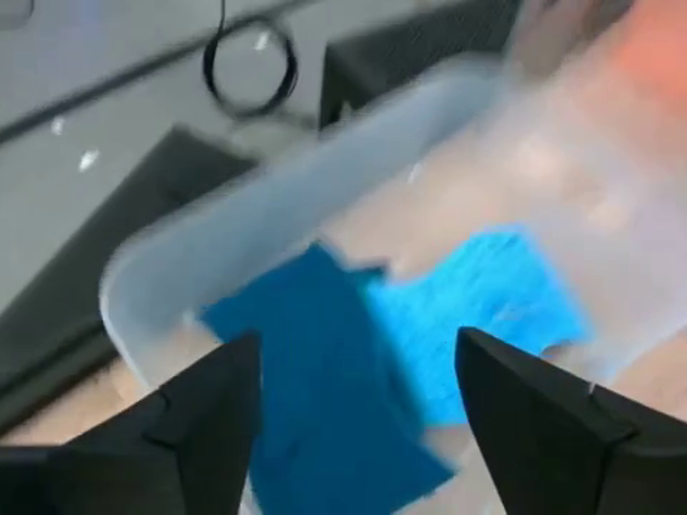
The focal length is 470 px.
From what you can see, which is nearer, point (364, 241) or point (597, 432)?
point (597, 432)

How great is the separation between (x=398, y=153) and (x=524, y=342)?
0.355 feet

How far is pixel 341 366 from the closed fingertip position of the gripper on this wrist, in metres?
0.076

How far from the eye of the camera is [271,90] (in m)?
1.400

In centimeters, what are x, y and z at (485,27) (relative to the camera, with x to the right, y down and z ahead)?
(24.1, -39.0, 80.5)

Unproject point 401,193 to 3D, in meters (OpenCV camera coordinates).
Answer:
(0.033, -0.037, 0.270)

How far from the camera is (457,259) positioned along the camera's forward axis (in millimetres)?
207

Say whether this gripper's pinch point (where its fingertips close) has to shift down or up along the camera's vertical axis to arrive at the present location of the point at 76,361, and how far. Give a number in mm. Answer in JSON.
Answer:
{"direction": "down", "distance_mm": 25}

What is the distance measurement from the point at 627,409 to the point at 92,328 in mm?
202

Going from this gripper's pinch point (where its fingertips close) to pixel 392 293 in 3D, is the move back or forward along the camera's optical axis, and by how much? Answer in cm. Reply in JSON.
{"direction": "forward", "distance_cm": 8.4}

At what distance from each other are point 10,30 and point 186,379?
1.936m

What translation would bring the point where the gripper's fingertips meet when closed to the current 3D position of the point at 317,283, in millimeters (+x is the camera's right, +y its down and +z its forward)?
(-14, -9, 85)

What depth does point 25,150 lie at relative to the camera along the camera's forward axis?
1.253m

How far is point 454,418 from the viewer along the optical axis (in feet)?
0.578

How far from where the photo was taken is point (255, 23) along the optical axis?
4.363 feet

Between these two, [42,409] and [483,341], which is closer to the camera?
[483,341]

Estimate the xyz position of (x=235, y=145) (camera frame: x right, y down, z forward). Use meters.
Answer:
(-0.315, -0.326, 1.333)

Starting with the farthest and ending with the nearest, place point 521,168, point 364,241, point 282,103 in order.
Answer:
point 282,103, point 521,168, point 364,241

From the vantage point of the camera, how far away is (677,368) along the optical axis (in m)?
0.243

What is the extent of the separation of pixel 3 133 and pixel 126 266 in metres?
1.490

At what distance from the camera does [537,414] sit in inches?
2.96

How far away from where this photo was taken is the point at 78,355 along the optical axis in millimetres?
196

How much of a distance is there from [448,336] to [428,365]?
0.047ft

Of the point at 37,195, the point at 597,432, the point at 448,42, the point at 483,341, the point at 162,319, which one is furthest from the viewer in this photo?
the point at 37,195

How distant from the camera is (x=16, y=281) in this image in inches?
42.07

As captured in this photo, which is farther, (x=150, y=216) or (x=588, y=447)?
(x=150, y=216)

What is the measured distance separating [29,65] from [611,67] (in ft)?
5.477
